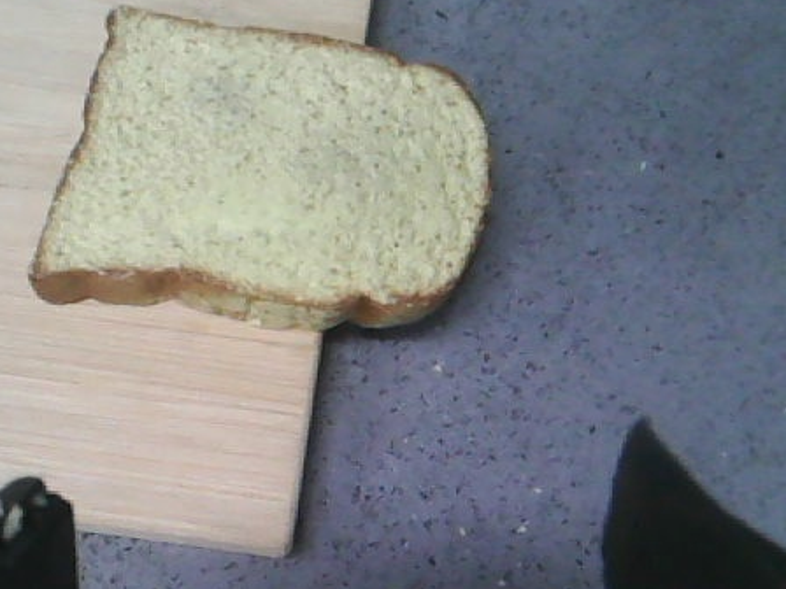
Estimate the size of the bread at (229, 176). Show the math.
Physical size ≈ 13.8 cm
Endpoints: (73, 152), (483, 215)
Apparent size = √((483 − 73)² + (215 − 152)²) = 415 px
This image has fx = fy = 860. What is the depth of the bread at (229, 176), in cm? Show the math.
Distance = focal length × physical size / apparent size = 860 × 13.8 / 415 = 28.6 cm
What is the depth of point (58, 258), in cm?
27.1
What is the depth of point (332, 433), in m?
0.284
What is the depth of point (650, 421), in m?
0.290
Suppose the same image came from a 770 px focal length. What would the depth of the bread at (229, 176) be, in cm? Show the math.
Distance = focal length × physical size / apparent size = 770 × 13.8 / 415 = 25.6 cm
